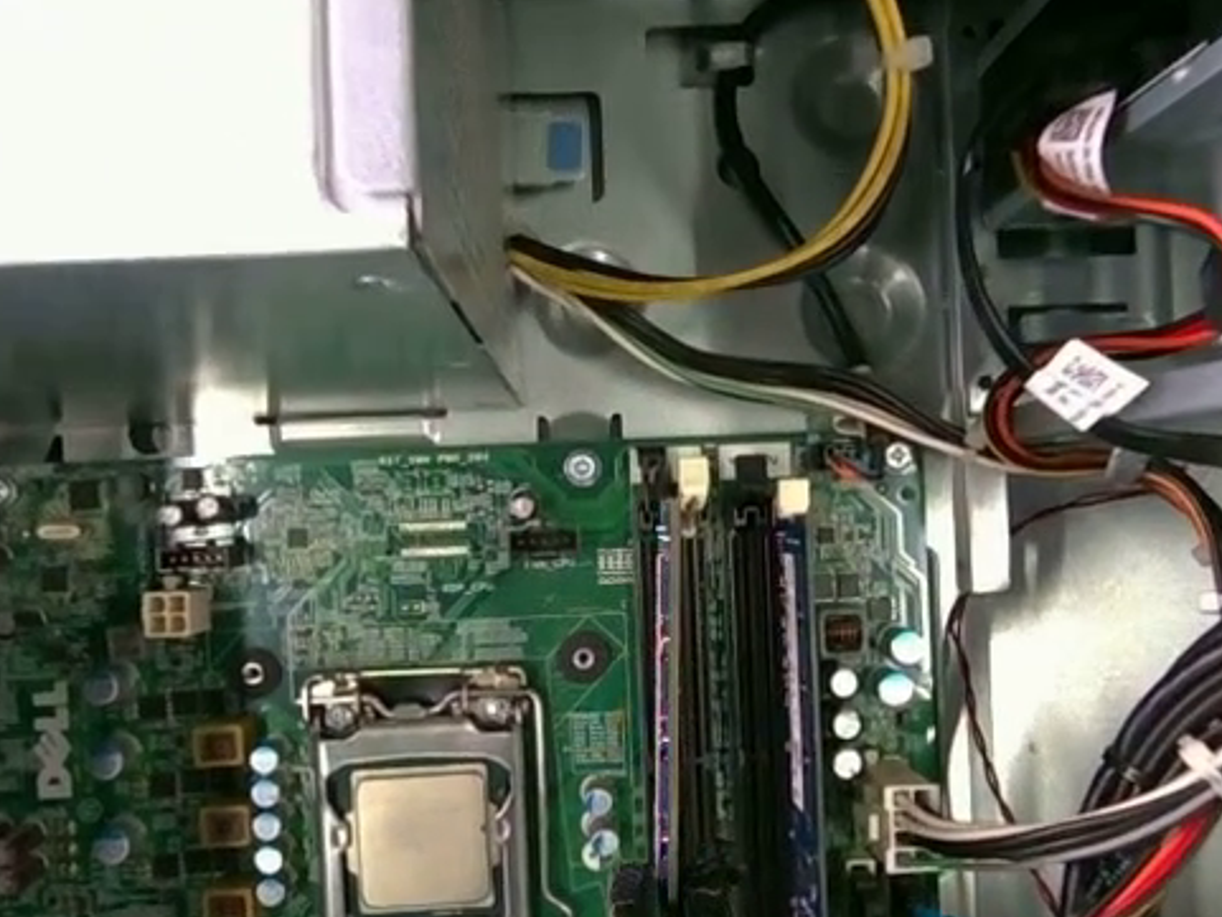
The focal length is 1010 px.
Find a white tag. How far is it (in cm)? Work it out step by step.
Position in the image: (1083, 384)
Opposite edges: (1049, 358), (1118, 410)
Span in the image = √((1118 - 1049)² + (410 - 358)²) = 86 px
Physical span ≈ 1.4 cm
Depth = focal length · physical span / span in the image = 1010 · 1.4 / 86 = 16.4 cm
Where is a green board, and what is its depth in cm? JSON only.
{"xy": [435, 547], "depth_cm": 23.1}
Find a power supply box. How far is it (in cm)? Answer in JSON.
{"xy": [82, 69], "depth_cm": 8.8}
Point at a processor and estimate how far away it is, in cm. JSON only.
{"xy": [420, 844], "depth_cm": 22.5}
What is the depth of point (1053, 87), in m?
0.177
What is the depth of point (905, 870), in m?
0.211
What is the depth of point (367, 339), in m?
0.136
